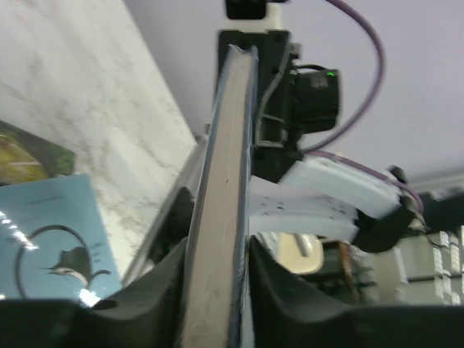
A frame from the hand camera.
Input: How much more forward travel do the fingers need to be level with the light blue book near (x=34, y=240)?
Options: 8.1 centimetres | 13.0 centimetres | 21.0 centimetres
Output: 8.1 centimetres
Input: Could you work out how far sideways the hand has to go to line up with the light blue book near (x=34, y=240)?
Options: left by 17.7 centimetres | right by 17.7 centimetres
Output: left by 17.7 centimetres
